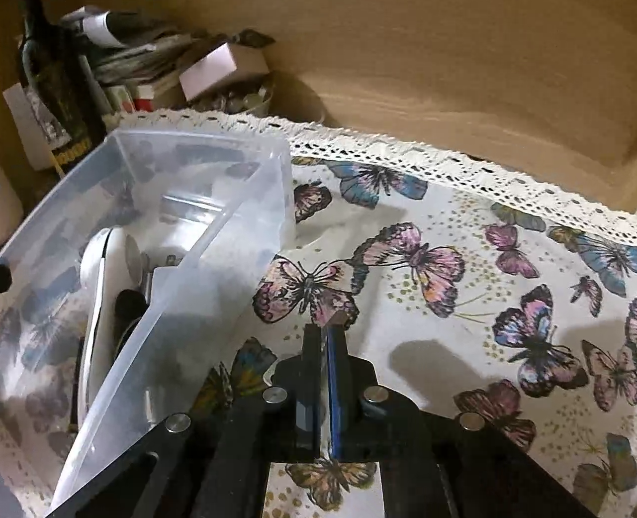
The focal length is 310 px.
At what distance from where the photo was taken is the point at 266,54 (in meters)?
0.291

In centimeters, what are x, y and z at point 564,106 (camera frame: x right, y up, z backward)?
(25.0, 15.6, -20.8)

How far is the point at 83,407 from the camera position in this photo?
10.7 centimetres

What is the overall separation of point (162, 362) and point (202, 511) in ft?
0.263

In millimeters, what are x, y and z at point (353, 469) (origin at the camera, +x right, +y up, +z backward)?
(17, -102, -123)

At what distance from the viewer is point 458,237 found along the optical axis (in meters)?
0.212

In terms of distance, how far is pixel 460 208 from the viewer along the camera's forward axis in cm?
22.7

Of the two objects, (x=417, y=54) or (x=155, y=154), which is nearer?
(x=155, y=154)

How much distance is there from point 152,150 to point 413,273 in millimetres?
208

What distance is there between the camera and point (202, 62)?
0.248 m

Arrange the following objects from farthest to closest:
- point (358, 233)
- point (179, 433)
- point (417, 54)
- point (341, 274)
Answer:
point (417, 54) → point (358, 233) → point (341, 274) → point (179, 433)

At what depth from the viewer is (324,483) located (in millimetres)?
119

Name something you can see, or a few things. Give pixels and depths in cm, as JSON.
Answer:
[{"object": "cloth", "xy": [478, 278], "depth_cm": 18.8}, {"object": "bin", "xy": [209, 239], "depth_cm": 12.3}]

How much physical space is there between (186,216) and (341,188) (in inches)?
5.06

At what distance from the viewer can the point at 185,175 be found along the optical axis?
21.1 cm

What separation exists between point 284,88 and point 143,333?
1.044 ft

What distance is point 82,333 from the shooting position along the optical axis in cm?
16.7

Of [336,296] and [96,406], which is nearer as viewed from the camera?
[96,406]
